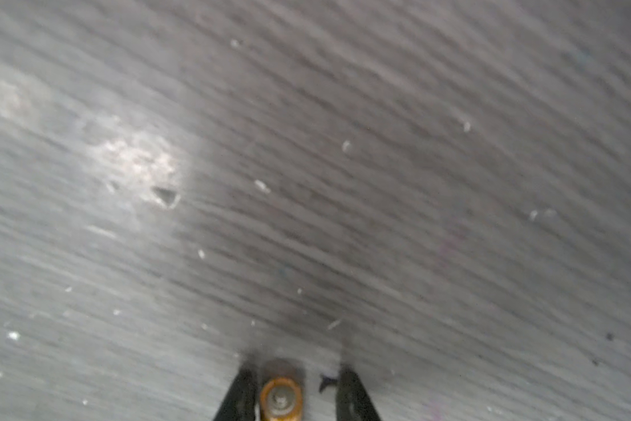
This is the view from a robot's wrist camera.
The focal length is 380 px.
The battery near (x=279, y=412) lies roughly 0.2 in from the fingertips.
